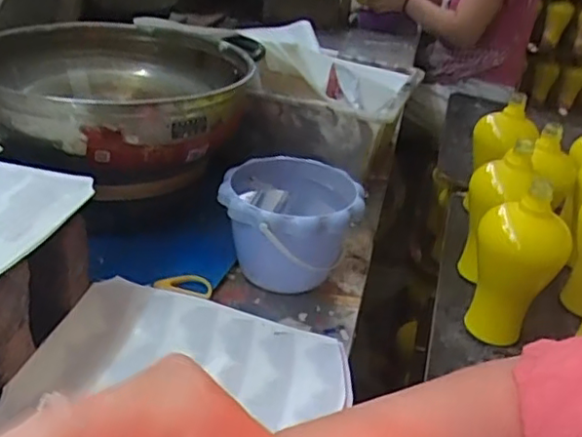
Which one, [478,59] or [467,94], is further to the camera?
[478,59]

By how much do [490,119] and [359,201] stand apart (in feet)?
1.50

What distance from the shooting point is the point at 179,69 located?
0.93 meters

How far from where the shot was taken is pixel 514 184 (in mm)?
825

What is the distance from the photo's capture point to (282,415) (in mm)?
555

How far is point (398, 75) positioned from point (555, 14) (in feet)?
6.27

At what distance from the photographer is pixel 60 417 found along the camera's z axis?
0.18m

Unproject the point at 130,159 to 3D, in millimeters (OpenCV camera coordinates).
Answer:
(-170, -62, 657)

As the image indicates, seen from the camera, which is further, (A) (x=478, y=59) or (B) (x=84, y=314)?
(A) (x=478, y=59)

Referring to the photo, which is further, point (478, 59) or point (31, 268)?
point (478, 59)

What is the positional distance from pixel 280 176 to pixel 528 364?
44.3cm

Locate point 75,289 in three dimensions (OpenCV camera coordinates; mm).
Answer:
(-208, 68, 598)

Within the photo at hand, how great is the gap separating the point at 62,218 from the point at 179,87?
1.183ft

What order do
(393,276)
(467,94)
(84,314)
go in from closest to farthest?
(84,314), (393,276), (467,94)

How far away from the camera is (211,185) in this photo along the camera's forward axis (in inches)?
37.91

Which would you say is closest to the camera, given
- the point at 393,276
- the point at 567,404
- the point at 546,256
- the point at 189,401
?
the point at 189,401

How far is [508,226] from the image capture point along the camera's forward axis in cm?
71.5

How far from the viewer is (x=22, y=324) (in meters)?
0.53

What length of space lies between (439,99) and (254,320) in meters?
1.80

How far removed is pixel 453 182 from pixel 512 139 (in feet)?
0.79

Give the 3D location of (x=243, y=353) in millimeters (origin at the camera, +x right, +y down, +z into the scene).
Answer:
(-47, 134, 616)

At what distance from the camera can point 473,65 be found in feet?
7.28

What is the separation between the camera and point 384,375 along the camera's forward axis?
3.782 feet
